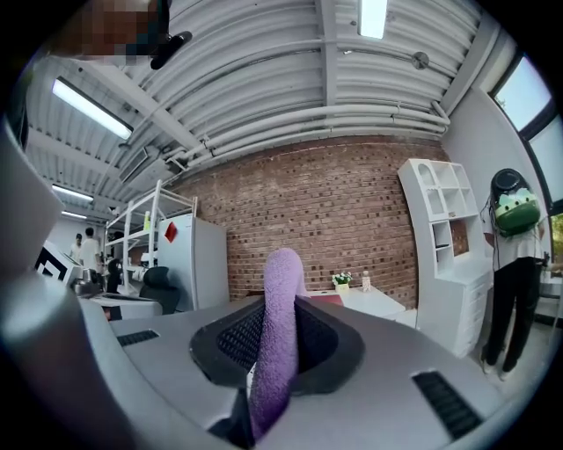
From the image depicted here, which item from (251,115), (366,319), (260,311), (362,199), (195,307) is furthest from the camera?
(251,115)

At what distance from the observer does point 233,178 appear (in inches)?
65.61

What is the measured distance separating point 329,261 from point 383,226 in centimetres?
69.3

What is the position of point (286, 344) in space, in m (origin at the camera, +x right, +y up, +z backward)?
(0.003, -0.083, -0.078)

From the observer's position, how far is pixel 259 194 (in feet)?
5.076

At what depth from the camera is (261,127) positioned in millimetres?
1229

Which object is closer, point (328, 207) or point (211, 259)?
point (211, 259)

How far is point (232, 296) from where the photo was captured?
1.426 meters

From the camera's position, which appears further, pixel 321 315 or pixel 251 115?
pixel 251 115

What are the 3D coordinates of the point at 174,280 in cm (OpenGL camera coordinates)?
(-92.3, -44.2, -91.9)

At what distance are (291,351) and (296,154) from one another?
70.81 inches

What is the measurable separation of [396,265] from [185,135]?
3.021m

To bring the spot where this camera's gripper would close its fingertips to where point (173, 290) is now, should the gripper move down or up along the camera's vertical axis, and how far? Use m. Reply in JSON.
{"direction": "down", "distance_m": 0.406}

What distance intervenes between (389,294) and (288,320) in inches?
63.83

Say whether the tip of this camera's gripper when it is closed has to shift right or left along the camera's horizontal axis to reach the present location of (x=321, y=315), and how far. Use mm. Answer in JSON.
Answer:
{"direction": "right", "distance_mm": 31}

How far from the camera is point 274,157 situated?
159.1 centimetres

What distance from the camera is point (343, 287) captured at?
1.073 meters

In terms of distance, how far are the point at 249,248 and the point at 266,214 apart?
433 millimetres

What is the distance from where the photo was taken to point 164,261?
0.977 meters

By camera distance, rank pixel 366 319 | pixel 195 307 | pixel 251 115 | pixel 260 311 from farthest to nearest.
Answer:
pixel 251 115, pixel 195 307, pixel 260 311, pixel 366 319

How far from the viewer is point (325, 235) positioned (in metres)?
1.323

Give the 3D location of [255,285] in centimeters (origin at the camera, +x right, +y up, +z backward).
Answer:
(-29.2, -61.8, -139.3)

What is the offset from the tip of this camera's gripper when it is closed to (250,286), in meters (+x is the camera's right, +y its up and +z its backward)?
(-0.348, -0.583, -1.297)

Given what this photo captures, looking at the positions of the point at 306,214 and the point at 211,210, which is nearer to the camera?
the point at 306,214

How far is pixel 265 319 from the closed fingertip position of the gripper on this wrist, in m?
0.025

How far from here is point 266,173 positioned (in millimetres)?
1571

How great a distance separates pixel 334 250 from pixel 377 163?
1.190 m
